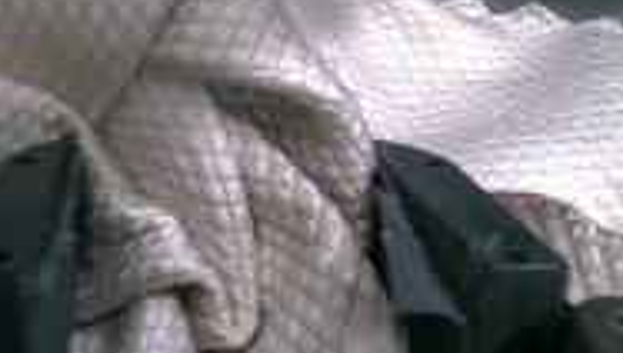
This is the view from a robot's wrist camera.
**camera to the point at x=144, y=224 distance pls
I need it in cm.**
Approx. 9.4 cm.

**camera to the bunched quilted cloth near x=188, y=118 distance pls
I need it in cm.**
Approx. 9.7 cm.

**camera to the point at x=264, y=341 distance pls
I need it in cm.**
Approx. 9.3 cm.

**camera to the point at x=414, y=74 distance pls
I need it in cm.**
Approx. 14.3 cm.

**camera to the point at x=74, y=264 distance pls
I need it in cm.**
Approx. 8.7 cm.

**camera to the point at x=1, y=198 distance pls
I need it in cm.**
Approx. 8.0 cm.

